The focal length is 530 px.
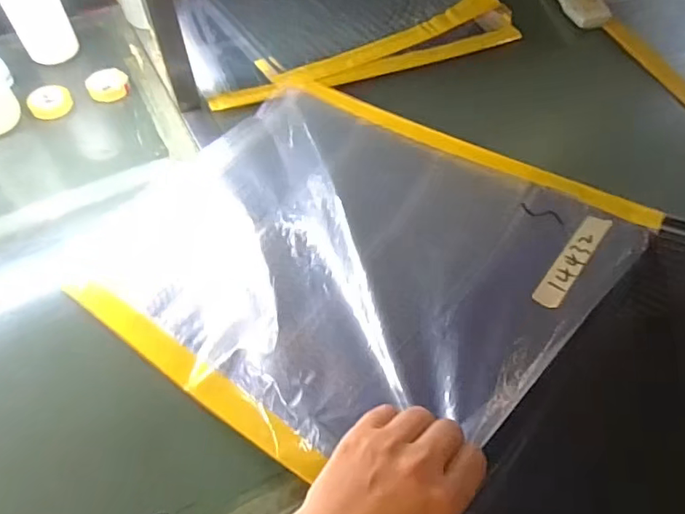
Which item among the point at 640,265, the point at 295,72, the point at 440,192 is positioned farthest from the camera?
the point at 295,72

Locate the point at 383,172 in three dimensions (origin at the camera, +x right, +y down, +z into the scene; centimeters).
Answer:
(4.4, -9.0, 56.6)

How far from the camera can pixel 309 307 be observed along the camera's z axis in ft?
1.53

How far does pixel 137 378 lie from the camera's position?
1.551ft

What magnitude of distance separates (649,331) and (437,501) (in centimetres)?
26.6

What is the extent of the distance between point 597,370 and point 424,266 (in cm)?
16.8

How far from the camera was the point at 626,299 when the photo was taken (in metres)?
0.45

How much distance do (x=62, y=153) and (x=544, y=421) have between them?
693mm

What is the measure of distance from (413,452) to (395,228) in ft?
0.84

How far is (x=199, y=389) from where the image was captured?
460 mm

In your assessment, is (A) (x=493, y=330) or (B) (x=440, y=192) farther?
(B) (x=440, y=192)

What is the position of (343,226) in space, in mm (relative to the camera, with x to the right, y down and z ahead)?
(1, -29, 516)

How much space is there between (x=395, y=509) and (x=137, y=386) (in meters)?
0.29

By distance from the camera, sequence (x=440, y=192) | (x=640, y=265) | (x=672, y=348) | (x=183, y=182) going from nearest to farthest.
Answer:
1. (x=672, y=348)
2. (x=640, y=265)
3. (x=440, y=192)
4. (x=183, y=182)

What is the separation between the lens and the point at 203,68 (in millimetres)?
731

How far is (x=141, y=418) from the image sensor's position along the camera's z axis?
456 millimetres

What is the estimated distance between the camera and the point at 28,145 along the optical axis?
2.329 feet

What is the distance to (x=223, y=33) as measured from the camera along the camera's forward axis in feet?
2.57

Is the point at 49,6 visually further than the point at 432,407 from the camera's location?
Yes

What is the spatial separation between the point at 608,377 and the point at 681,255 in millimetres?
122

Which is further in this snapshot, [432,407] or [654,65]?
[654,65]

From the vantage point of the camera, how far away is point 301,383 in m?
0.41

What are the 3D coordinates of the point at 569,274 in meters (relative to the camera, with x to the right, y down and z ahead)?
(0.188, 0.015, 0.440)
